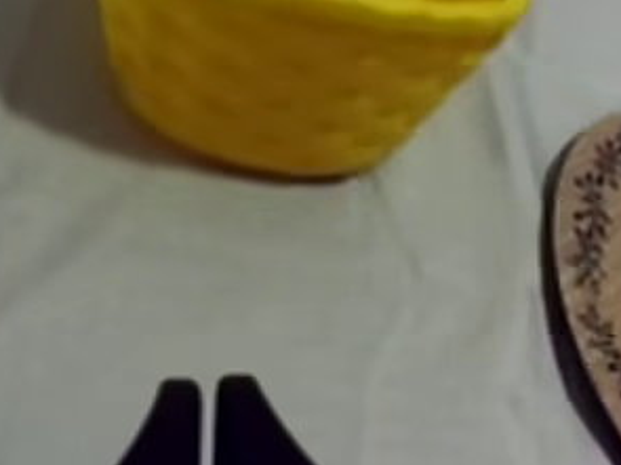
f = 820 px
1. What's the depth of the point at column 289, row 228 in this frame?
13.9 in.
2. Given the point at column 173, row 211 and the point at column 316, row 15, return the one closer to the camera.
The point at column 316, row 15.
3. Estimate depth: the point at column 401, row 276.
13.9 in.
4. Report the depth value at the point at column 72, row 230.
12.6 in.
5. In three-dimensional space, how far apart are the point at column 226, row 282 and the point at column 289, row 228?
1.7 in.
